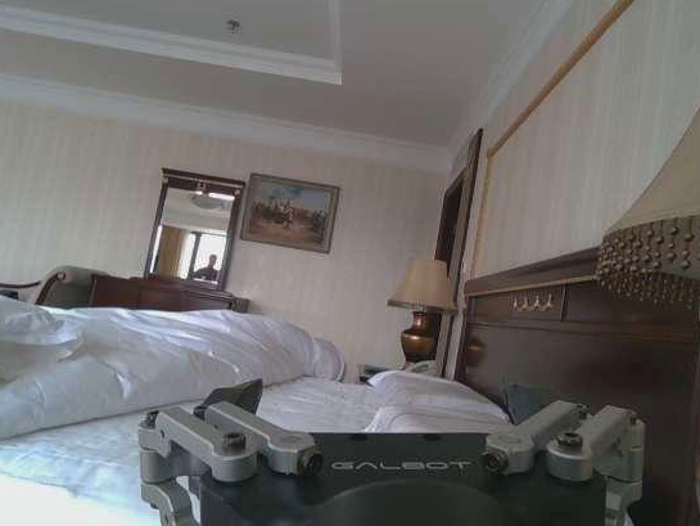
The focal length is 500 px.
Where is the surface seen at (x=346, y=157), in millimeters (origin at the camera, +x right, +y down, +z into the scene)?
(-33, -944, 4548)

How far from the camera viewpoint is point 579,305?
135.4 cm

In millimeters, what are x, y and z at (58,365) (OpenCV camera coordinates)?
(-663, 234, 1144)

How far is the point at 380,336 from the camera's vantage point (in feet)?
14.422

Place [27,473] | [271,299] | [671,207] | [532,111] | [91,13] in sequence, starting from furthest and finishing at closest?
1. [271,299]
2. [91,13]
3. [532,111]
4. [27,473]
5. [671,207]

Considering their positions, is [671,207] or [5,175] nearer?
[671,207]

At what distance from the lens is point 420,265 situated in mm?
3093

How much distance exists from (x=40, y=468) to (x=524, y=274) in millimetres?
1538

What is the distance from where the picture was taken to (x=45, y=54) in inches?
156.74

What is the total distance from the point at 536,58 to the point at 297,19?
150.4 centimetres

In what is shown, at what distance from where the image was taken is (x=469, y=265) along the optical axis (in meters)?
2.988

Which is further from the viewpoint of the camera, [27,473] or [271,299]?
[271,299]

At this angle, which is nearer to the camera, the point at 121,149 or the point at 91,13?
the point at 91,13

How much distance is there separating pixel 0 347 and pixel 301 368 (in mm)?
1353

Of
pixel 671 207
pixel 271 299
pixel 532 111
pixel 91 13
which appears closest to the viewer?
pixel 671 207

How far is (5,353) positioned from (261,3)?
8.602 feet

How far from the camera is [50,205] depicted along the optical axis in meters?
4.517

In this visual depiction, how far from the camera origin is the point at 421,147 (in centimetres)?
455.1

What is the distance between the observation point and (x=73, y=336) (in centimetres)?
118.6

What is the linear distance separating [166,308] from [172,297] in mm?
93

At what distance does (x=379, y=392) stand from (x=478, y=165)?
69.99 inches

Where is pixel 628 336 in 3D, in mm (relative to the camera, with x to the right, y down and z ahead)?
(619, 163, 1098)

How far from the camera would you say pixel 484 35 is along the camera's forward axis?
273.0 cm
